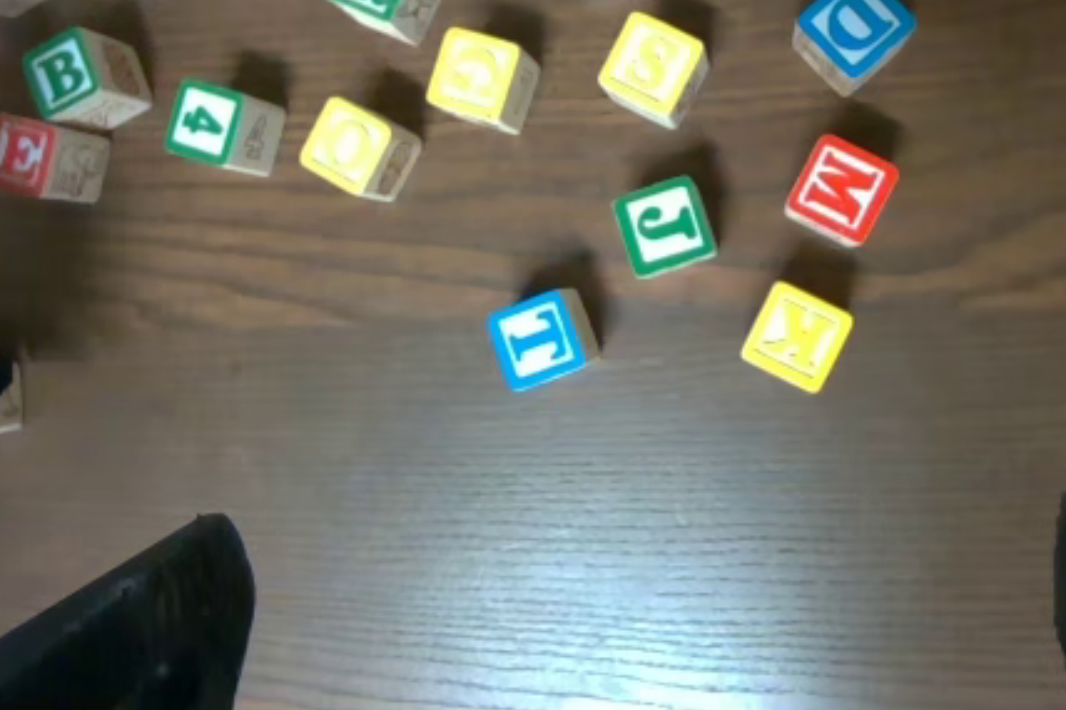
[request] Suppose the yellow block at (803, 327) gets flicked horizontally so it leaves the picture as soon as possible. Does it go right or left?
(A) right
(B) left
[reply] A
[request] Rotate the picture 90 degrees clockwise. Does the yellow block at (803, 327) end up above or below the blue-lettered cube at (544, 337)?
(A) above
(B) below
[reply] B
